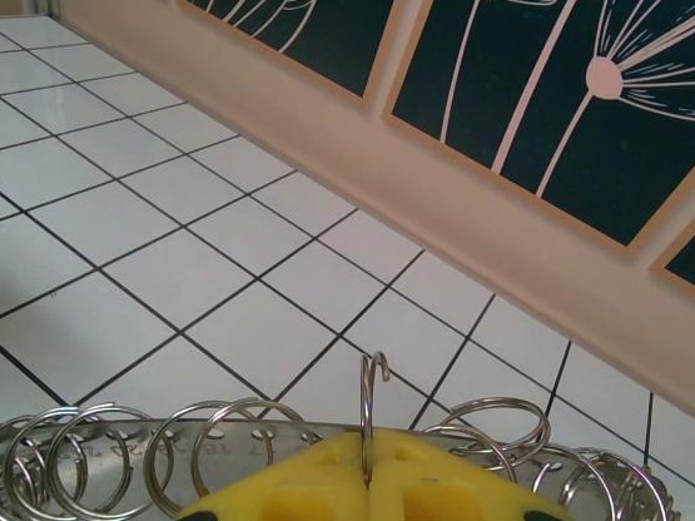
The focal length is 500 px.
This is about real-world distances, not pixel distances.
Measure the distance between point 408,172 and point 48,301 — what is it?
1.364 ft

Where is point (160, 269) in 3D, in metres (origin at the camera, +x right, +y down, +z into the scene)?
(-0.171, 0.009, 0.457)

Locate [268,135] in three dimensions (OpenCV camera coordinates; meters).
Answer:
(-0.113, -0.178, 0.718)

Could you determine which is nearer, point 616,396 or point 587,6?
point 587,6

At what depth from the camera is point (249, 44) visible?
67.2cm

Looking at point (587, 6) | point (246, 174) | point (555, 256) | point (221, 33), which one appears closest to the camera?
point (587, 6)

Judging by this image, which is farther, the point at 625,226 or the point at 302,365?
the point at 625,226

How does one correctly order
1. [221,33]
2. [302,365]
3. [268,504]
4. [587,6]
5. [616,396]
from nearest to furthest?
[268,504]
[302,365]
[587,6]
[616,396]
[221,33]

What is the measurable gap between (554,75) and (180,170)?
42.0 centimetres

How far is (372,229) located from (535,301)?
0.220 m

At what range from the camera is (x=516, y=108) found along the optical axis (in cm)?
52.8

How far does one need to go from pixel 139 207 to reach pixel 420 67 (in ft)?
1.124

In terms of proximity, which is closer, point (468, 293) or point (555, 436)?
point (555, 436)

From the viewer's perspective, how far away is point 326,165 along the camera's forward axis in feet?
2.246

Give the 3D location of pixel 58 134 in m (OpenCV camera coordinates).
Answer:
(-0.328, -0.142, 0.568)

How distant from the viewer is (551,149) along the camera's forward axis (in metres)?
0.526

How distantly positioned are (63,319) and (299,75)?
0.421m

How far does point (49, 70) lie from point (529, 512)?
79.3 centimetres

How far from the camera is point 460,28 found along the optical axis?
0.525 m

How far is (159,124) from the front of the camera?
64.7cm

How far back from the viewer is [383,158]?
2.088 ft

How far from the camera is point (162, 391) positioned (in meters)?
0.366

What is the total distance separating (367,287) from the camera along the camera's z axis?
1.717ft
